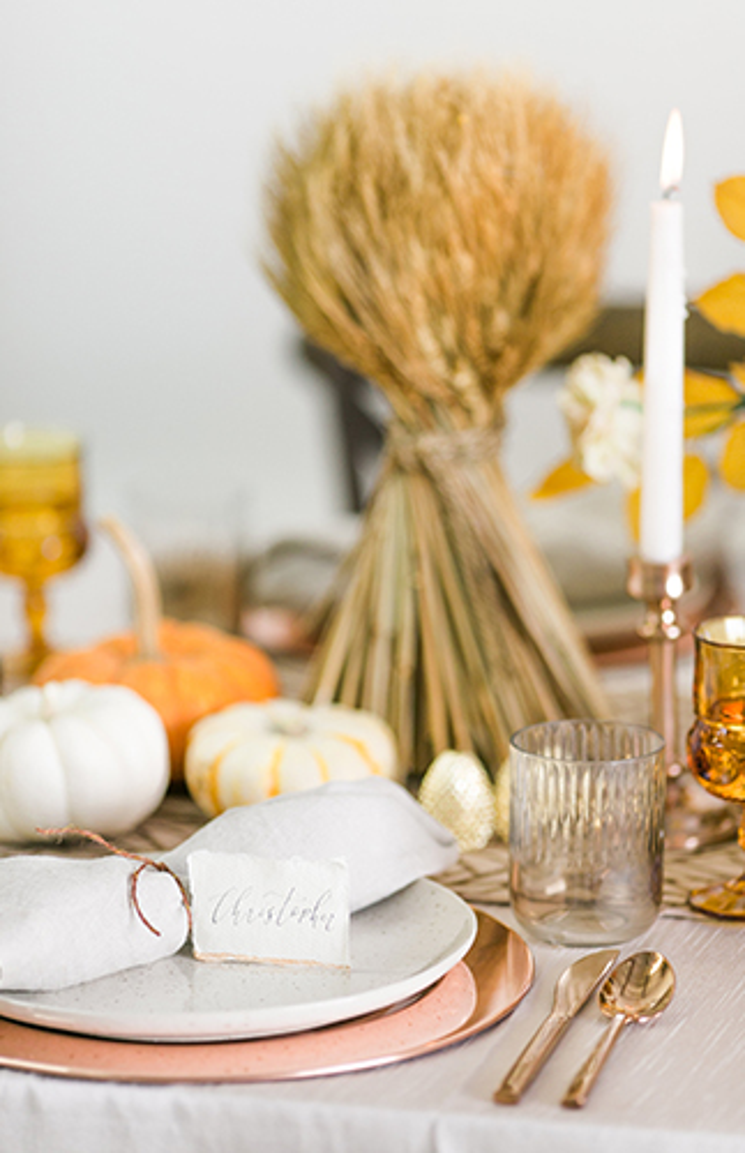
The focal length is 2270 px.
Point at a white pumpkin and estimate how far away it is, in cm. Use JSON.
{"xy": [282, 752], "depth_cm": 123.8}
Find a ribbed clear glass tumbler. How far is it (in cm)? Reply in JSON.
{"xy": [587, 831], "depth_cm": 107.0}
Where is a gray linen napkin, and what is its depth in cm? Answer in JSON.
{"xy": [335, 833], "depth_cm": 108.1}
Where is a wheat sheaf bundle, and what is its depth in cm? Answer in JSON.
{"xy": [446, 344], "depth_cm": 126.8}
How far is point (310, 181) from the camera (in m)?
1.255
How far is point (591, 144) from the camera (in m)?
1.262
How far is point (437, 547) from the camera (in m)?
1.301
